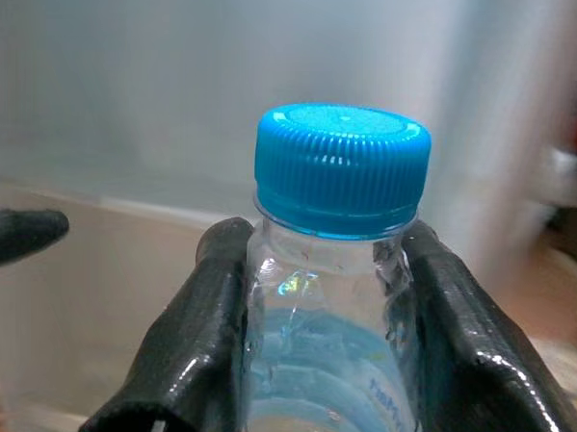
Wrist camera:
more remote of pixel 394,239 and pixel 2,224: Pixel 2,224
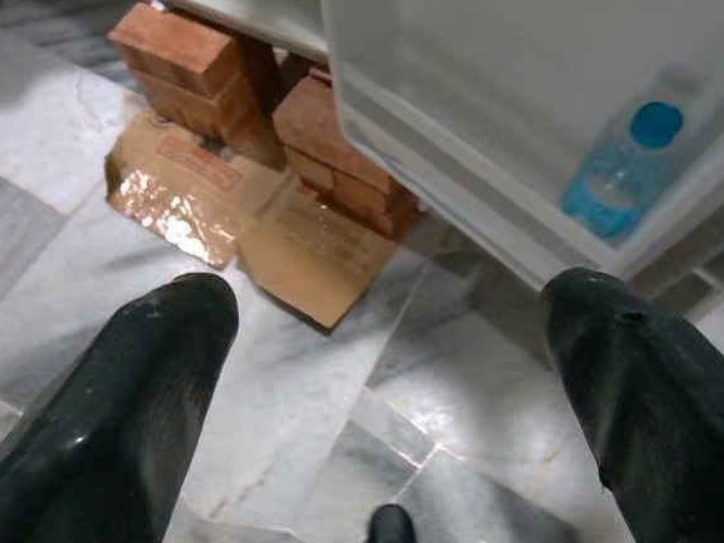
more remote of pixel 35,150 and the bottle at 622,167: Pixel 35,150
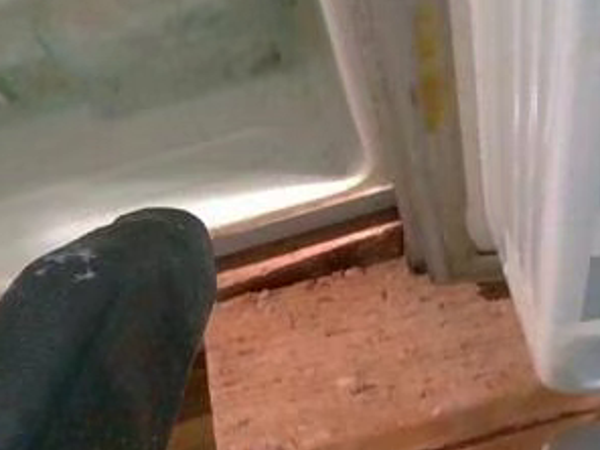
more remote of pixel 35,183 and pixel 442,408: Pixel 35,183
